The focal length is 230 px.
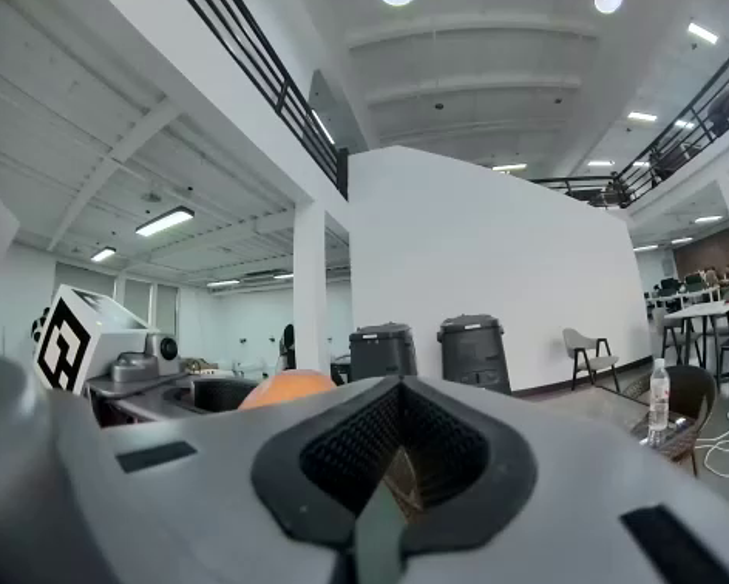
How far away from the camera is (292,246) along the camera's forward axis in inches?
159.86

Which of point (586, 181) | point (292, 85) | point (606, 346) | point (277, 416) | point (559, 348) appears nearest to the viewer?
point (277, 416)

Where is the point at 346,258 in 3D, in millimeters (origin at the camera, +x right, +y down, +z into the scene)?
(-366, -661, 4697)

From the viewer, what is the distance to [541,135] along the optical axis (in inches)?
184.05

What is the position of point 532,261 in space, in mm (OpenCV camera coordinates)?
(2011, -322, 2352)

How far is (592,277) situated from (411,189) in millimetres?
2666

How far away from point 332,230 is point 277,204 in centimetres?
76.6

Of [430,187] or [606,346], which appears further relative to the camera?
[430,187]

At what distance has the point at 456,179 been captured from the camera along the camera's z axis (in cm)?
266.5

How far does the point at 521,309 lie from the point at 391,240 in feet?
5.918

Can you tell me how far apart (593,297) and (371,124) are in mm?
5648

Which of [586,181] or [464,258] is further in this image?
[586,181]

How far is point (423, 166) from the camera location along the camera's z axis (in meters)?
2.803

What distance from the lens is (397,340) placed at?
6.635 ft

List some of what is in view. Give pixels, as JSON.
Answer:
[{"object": "food", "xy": [288, 388]}]

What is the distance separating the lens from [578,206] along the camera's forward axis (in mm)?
2187

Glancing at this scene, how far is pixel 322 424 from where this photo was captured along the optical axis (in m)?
0.080

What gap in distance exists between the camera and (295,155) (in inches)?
74.49
